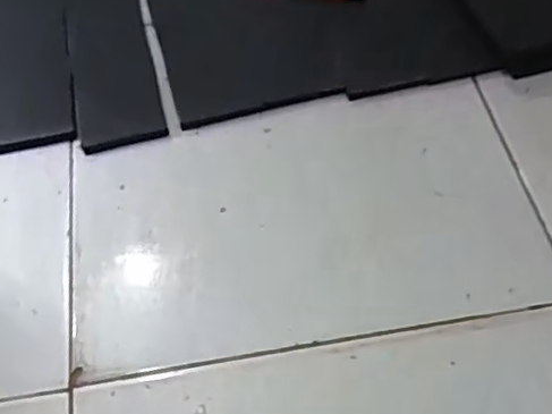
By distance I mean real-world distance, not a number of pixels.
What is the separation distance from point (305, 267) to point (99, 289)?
172 millimetres

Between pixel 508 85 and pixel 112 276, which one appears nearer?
pixel 112 276

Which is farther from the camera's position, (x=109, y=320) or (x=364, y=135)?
(x=364, y=135)

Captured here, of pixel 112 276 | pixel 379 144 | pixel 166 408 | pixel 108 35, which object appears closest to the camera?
pixel 166 408

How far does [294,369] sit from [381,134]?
24.0cm

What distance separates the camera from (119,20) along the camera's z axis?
737 millimetres

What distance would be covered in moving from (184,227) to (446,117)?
26.9 cm

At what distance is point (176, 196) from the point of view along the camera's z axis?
23.81 inches

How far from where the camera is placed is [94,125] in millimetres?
645

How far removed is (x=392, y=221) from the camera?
0.58 meters

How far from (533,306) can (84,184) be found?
398 millimetres

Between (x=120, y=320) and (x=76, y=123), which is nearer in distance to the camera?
(x=120, y=320)

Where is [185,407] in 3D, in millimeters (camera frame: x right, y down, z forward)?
(-67, 148, 496)

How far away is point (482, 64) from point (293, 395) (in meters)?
0.38

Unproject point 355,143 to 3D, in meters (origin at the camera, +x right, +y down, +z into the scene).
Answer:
(0.072, -0.058, 0.621)

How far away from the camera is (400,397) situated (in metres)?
0.49

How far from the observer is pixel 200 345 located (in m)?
0.53

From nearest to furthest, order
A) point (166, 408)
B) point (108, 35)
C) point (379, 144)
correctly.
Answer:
point (166, 408), point (379, 144), point (108, 35)

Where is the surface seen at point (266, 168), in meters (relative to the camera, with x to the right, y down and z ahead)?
(-0.008, -0.035, 0.618)

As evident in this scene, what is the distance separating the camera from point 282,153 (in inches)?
24.70

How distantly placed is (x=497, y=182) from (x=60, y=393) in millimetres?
405

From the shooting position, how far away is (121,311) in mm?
542

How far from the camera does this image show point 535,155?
0.62m
